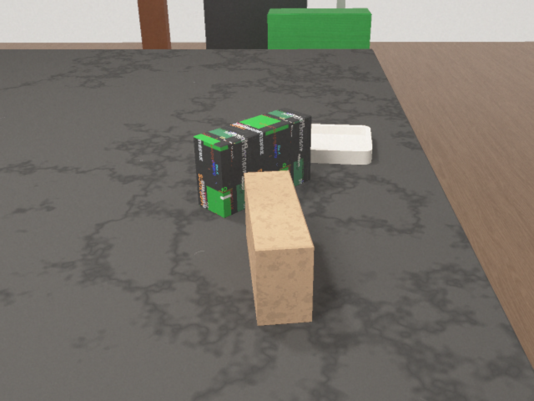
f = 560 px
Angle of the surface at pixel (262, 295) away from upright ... 0°
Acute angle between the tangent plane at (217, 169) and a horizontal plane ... 90°
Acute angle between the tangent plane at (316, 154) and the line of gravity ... 0°
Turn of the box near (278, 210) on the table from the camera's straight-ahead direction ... 5°
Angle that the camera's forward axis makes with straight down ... 63°
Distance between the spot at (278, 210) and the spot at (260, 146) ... 11.0cm
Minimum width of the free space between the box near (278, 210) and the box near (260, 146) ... 3.2cm
